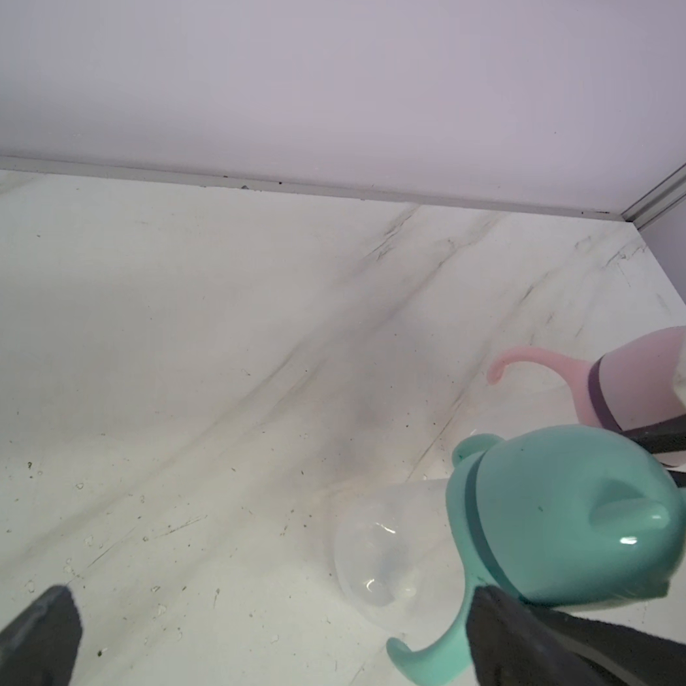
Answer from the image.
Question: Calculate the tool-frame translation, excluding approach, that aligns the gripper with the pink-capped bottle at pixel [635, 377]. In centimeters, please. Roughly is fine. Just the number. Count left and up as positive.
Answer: (-19, -3)

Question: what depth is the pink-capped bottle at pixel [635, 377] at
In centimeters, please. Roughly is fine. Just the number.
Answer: 24

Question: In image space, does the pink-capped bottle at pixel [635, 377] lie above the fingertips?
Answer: yes

